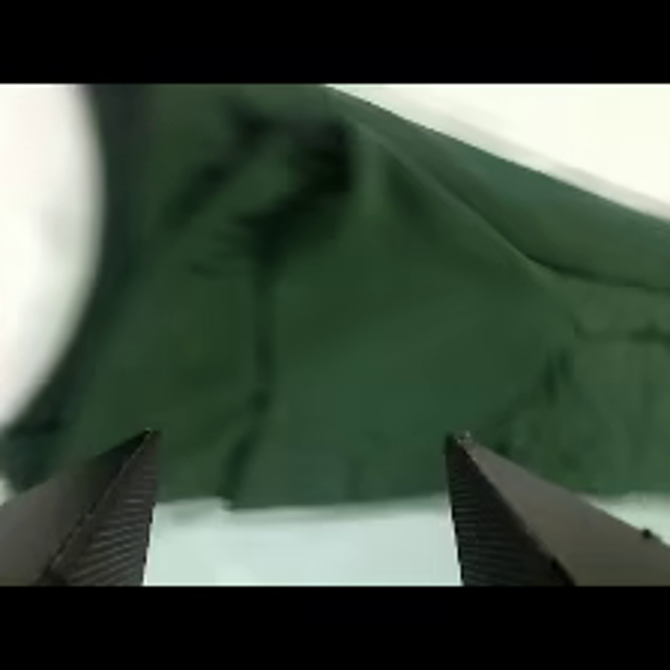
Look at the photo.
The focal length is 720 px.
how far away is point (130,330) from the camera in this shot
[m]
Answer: 0.266m.
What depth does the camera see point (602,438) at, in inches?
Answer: 16.0in.
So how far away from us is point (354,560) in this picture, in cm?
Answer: 35.7cm.
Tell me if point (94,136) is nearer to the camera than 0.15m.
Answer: No.
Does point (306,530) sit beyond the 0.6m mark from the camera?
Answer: No.
